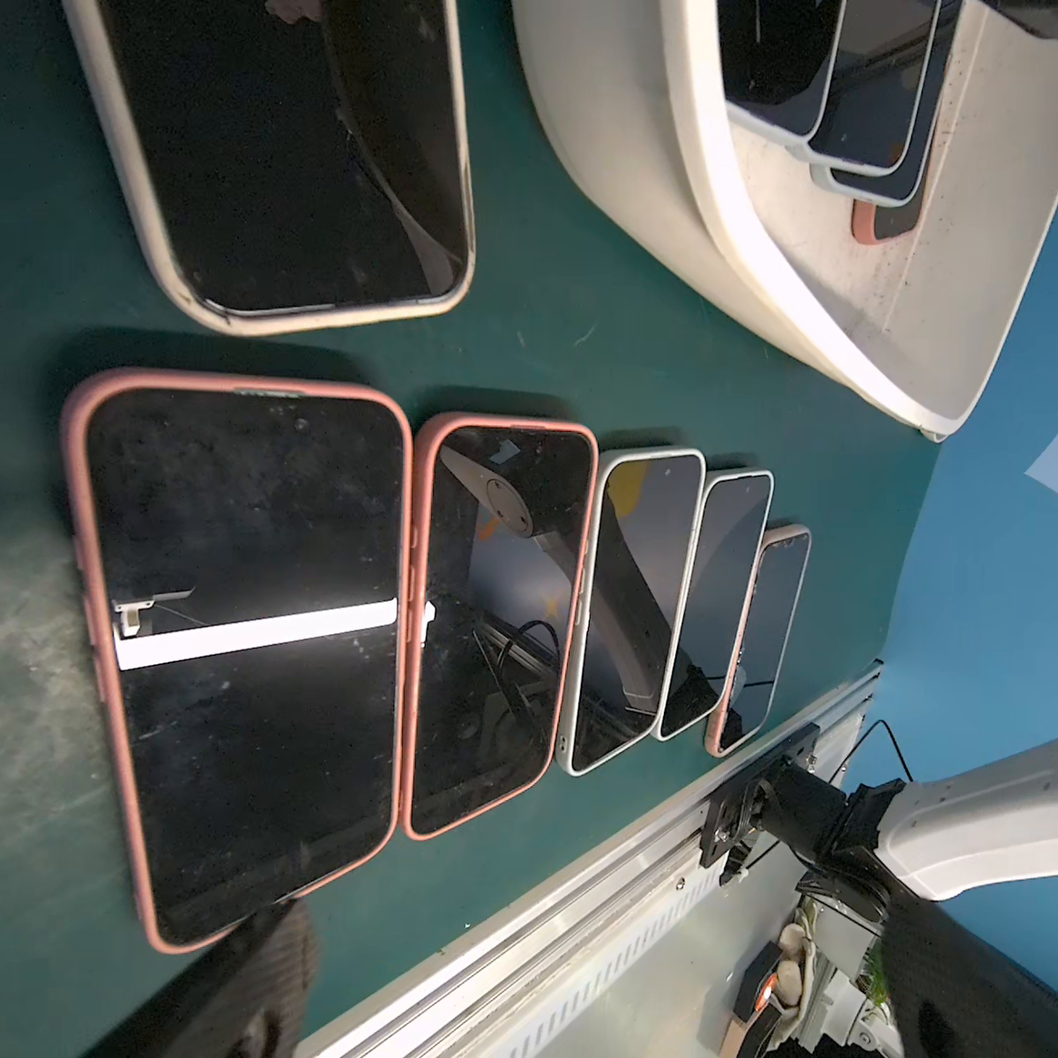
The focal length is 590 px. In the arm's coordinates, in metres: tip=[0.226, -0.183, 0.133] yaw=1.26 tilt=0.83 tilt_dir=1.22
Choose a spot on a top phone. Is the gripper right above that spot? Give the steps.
Top phone: pixel (280, 112)
Spot straight below the gripper: (297, 629)
Gap right in the picture ~ 0.022 m (as if seen from straight overhead; perspective puts the point's pixel left of the landing spot)
Gap up in the picture ~ 0.110 m
Picture right, in the arm's axes = (cos(yaw), sin(yaw)) = (cos(1.26), sin(1.26)) = (0.306, 0.952)
Picture up, in the arm's axes = (-sin(yaw), cos(yaw)) = (-0.952, 0.306)
Move = gap right * picture right + gap up * picture up = 0.022 * (0.306, 0.952) + 0.110 * (-0.952, 0.306) = (-0.098, 0.055) m
Goal = tip + move = (0.226, -0.183) + (-0.098, 0.055) = (0.128, -0.128) m
Distance to move = sqrt((-0.098)**2 + 0.055**2) = 0.112 m
Lined up (within 0.02 m)? 0.112 >= 0.02, so no
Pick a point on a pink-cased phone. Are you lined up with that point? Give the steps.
Pink-cased phone: pixel (110, 383)
Spot straight below the gripper: (297, 629)
Gap right in the picture ~ -0.021 m
Gap up in the picture ~ 0.066 m
Picture right, in the arm's axes = (cos(yaw), sin(yaw)) = (cos(1.26), sin(1.26)) = (0.306, 0.952)
Picture up, in the arm's axes = (-sin(yaw), cos(yaw)) = (-0.952, 0.306)
Move = gap right * picture right + gap up * picture up = -0.021 * (0.306, 0.952) + 0.066 * (-0.952, 0.306) = (-0.069, 0.000) m
Goal = tip + move = (0.226, -0.183) + (-0.069, 0.000) = (0.157, -0.183) m
Distance to move = sqrt((-0.069)**2 + 0.000**2) = 0.069 m
Lined up (within 0.02 m)? 0.069 >= 0.02, so no
